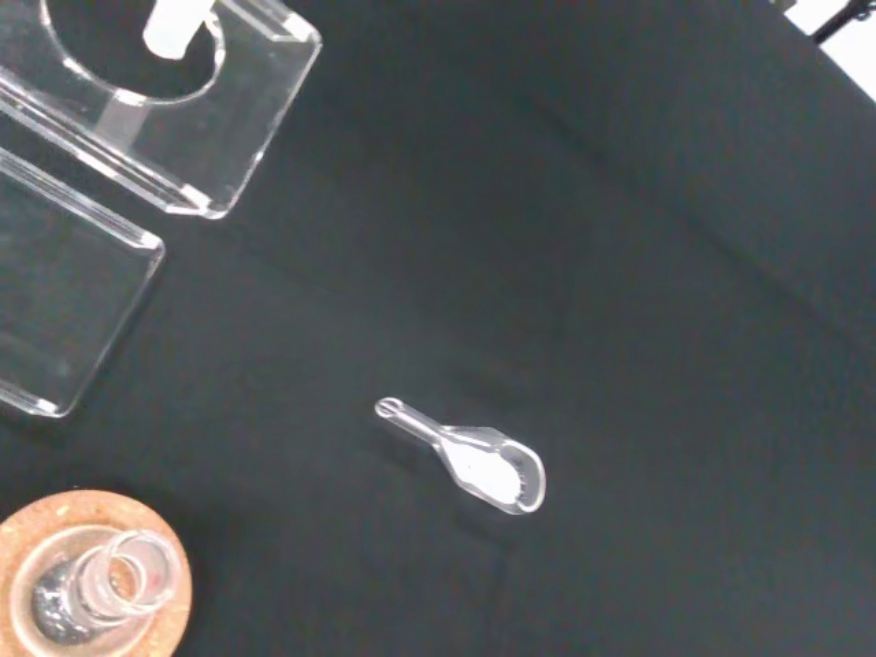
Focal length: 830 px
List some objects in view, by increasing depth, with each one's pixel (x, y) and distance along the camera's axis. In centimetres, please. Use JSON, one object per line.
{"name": "clear acrylic stand", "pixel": [196, 153], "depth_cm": 22.1}
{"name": "clear glass flask", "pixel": [86, 590], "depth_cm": 27.1}
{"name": "round cork ring", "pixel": [25, 530], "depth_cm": 30.6}
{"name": "clear plastic tray", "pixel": [73, 270], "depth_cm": 37.1}
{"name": "clear weighing scoop", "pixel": [490, 466], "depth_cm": 45.5}

